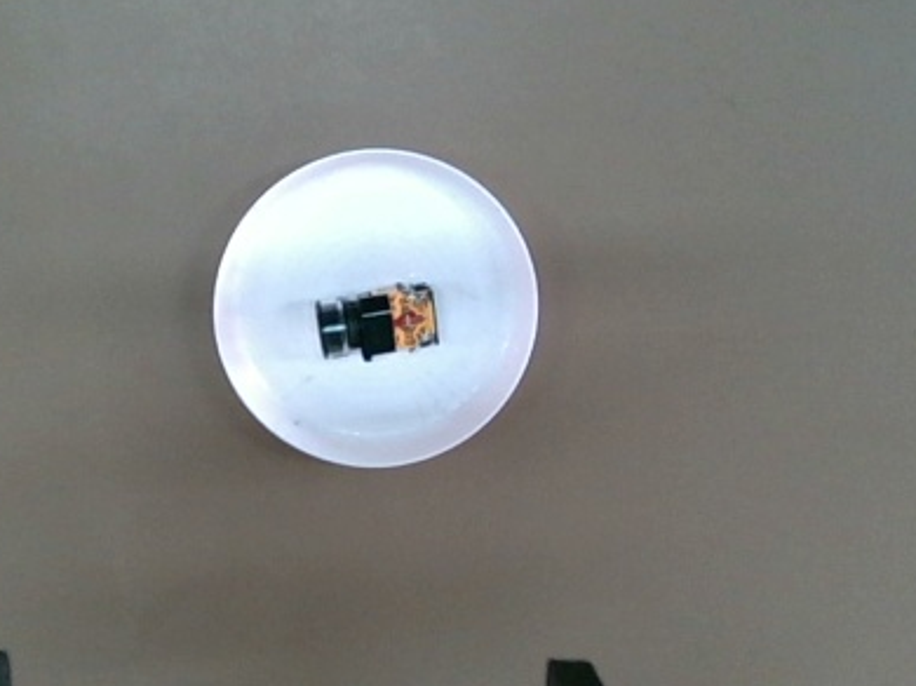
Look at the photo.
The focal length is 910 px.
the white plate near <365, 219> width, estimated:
183 millimeters
